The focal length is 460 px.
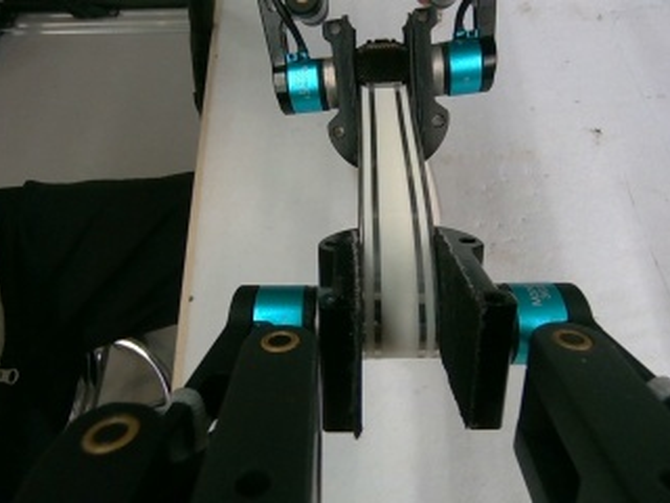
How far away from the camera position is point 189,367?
0.24 metres

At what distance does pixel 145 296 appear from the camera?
40.7 centimetres

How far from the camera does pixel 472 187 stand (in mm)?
276

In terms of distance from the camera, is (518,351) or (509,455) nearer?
(518,351)

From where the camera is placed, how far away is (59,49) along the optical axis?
1264 millimetres

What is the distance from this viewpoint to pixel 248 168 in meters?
0.29

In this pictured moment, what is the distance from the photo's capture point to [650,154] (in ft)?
0.91

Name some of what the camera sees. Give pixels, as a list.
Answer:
- strip (392, 158)

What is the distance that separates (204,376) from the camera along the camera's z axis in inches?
2.68

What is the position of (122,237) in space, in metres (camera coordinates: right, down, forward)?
(-0.184, -0.012, 0.399)

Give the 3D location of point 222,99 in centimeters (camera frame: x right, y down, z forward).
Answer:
(-7.9, -10.8, 32.4)

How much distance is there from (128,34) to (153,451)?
1.48m

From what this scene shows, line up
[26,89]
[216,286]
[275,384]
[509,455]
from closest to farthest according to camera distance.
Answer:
[275,384]
[509,455]
[216,286]
[26,89]

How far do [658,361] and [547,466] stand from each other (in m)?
0.21

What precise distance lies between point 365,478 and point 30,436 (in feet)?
0.95

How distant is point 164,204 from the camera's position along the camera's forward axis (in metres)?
0.41

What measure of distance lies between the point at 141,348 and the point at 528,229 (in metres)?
0.73

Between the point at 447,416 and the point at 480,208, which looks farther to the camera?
the point at 480,208
